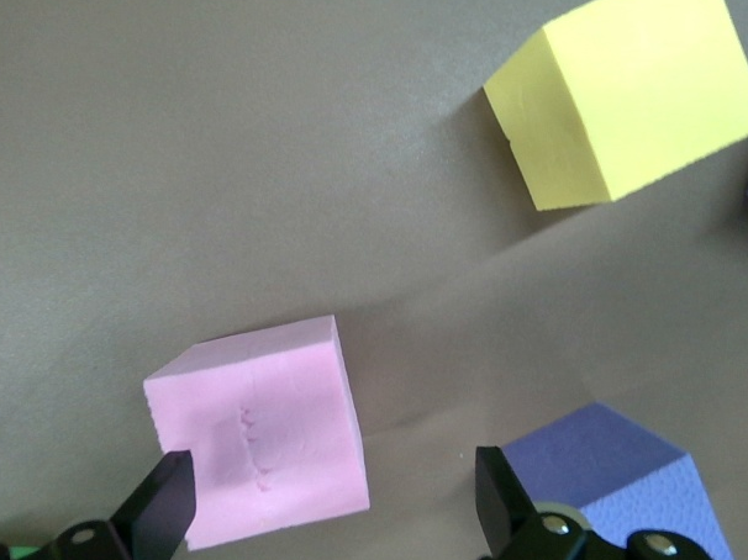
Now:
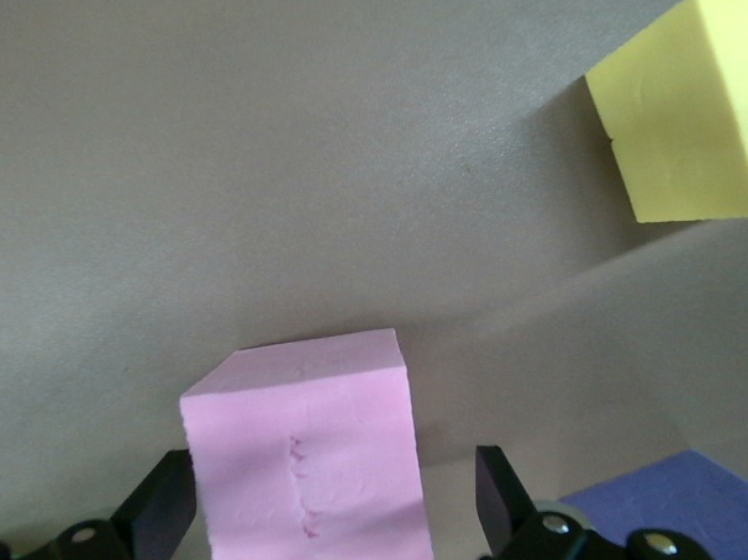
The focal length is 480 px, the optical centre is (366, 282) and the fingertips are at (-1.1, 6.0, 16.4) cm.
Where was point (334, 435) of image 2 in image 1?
[277, 403]
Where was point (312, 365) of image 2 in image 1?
[258, 347]
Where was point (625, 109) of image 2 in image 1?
[514, 115]
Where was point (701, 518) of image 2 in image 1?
[595, 453]
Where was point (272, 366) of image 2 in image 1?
[224, 352]
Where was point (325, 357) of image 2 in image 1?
[270, 340]
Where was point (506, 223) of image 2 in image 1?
[425, 217]
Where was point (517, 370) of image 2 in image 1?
[444, 344]
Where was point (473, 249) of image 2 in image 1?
[398, 241]
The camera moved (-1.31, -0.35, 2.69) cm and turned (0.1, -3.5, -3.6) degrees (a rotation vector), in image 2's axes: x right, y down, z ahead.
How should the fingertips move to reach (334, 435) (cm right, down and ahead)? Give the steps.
In image 1: (277, 403)
Lens distortion: small
Without the rotation = (277, 403) rotated by (-0.1, 3.5, 3.6) degrees = (300, 398)
Shift in y = 398 - 435 = -37 px
Pixels from centre = 398 - 282 = 116 px
Depth = (focal length * move down - pixels from centre * move ahead) / shift = (480 * (-0.35) - 116 * 2.69) / (-37) = (-168 - 312.04) / (-37) = -480.04 / (-37) = 13.0 cm
Right of the camera = (x - centre x) * depth / focal length = (334 - 366) * 13.0 / 480 = -0.9 cm
Down from the camera = (y - centre y) * depth / focal length = (435 - 282) * 13.0 / 480 = 4.1 cm
Offset = (right, down, depth) - fingertips = (-0.9, 4.1, 13.0) - (-1.1, 6.0, 16.4) = (0.2, -1.9, -3.4) cm
If I closed now, would that point be between the fingertips? no
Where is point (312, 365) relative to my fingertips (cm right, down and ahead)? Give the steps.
In image 1: (258, 347)
Lens distortion: small
Without the rotation = (258, 347) rotated by (-0.1, 3.5, 3.6) degrees = (285, 341)
Shift in x = 285 - 312 = -27 px
Pixels from centre = 285 - 366 = -81 px
Depth = (focal length * move right - pixels from centre * move ahead) / shift = (480 * (-1.31) - (-81) * 2.69) / (-27) = (-628.8 - (-217.89)) / (-27) = -410.91 / (-27) = 15.2 cm
Right of the camera = (x - centre x) * depth / focal length = (312 - 366) * 15.2 / 480 = -1.7 cm
Down from the camera = (y - centre y) * depth / focal length = (365 - 282) * 15.2 / 480 = 2.6 cm
Offset = (right, down, depth) - fingertips = (-1.7, 2.6, 15.2) - (-1.1, 6.0, 16.4) = (-0.6, -3.4, -1.2) cm
If I closed now, would that point be between the fingertips? no
